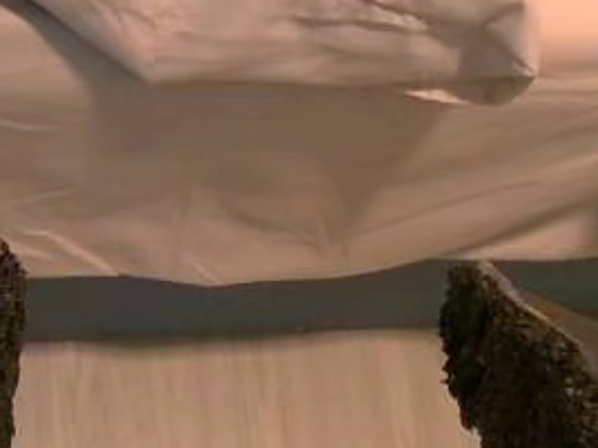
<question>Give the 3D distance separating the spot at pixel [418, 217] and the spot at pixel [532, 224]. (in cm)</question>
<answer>8.6cm</answer>
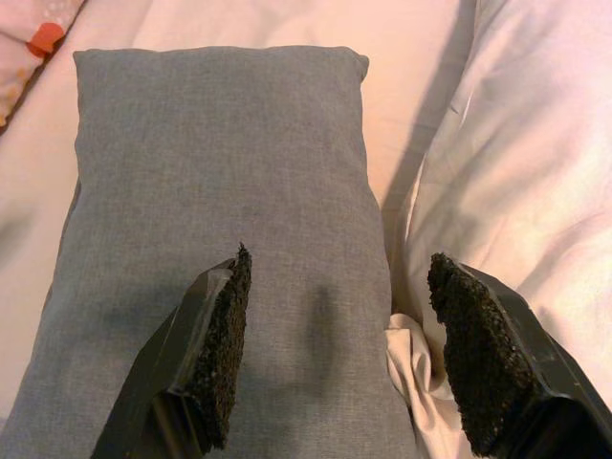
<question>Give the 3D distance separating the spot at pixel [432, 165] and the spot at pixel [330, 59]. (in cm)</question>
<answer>12.4cm</answer>
